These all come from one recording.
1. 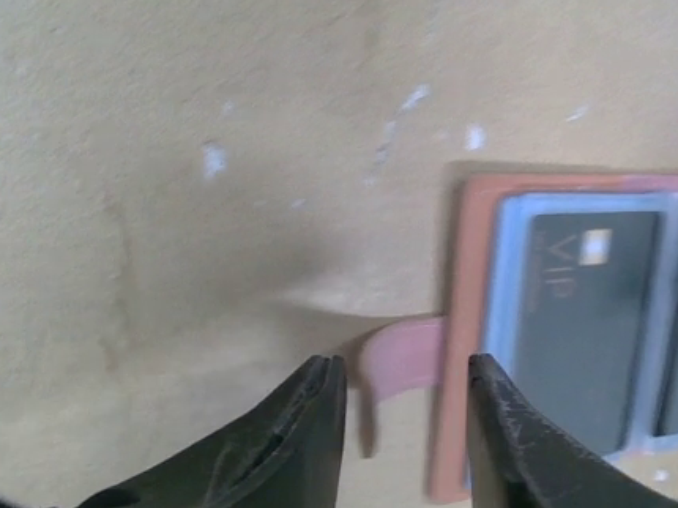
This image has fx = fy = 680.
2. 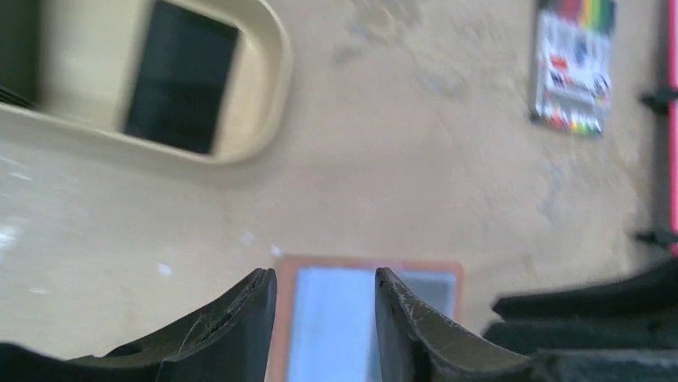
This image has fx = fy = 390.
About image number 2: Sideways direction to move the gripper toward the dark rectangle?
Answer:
left
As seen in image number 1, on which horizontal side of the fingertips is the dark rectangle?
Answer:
right
